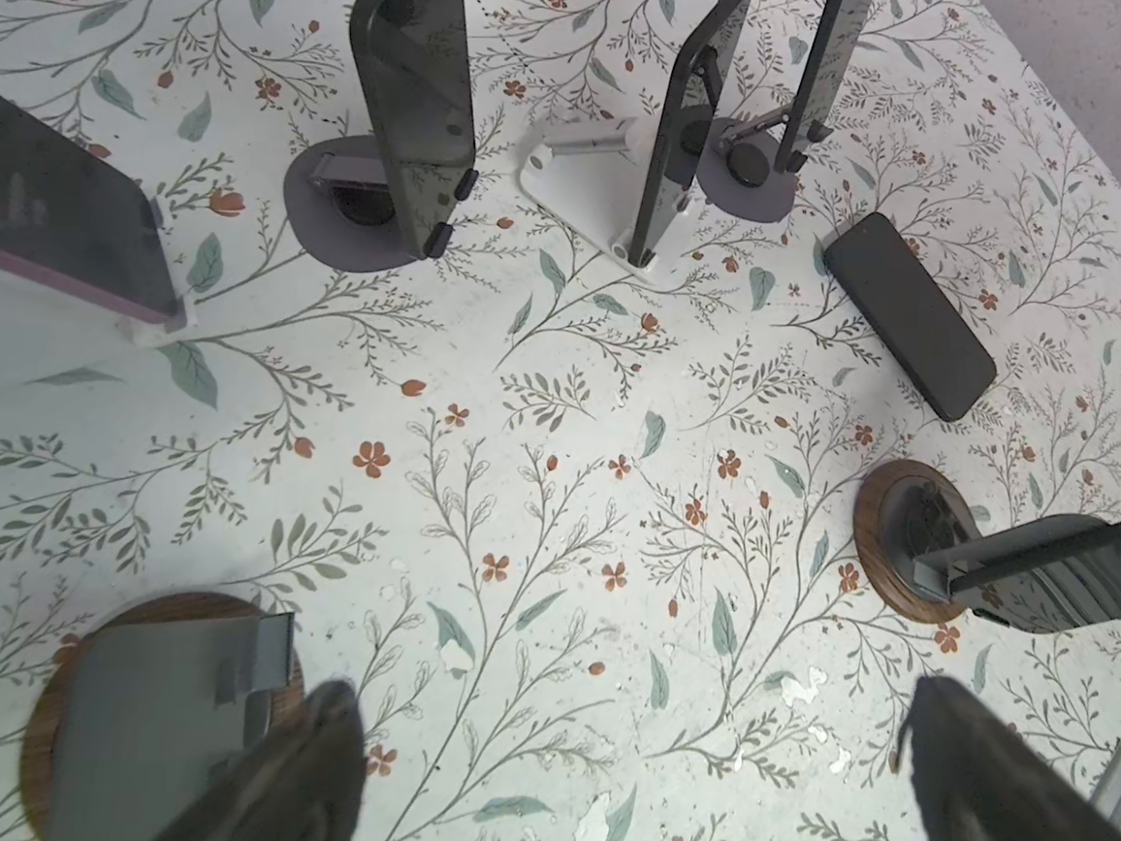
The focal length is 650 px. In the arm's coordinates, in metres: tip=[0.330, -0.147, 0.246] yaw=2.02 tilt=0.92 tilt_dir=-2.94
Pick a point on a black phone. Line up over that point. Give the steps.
Black phone: pixel (872, 263)
Spot straight below the gripper: (478, 674)
Error right in the image ≈ 0.256 m
Error up in the image ≈ 0.251 m
Image right, in the arm's axes = (cos(yaw), sin(yaw)) = (cos(2.02), sin(2.02)) = (-0.434, 0.901)
Image up, in the arm's axes = (-sin(yaw), cos(yaw)) = (-0.901, -0.434)
Move = error right · image right + error up · image up = 0.256 · (-0.434, 0.901) + 0.251 · (-0.901, -0.434) = (-0.337, 0.122) m
Target = tip + move = (0.330, -0.147) + (-0.337, 0.122) = (-0.007, -0.025) m
Distance to move = √((-0.337)² + 0.122²) = 0.358 m
Already lined up (within 0.02 m)? 0.358 ≥ 0.02, so no
